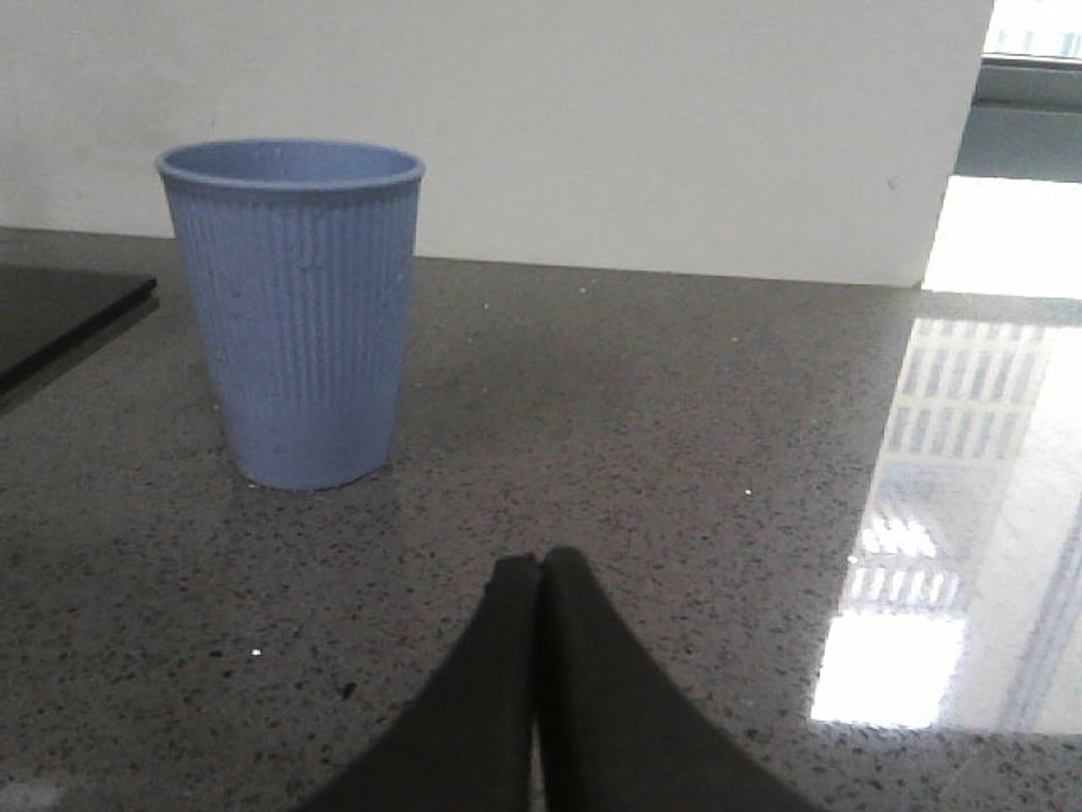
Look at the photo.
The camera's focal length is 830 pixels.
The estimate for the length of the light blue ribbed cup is 4.8 inches.
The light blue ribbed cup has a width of 2.6 inches.
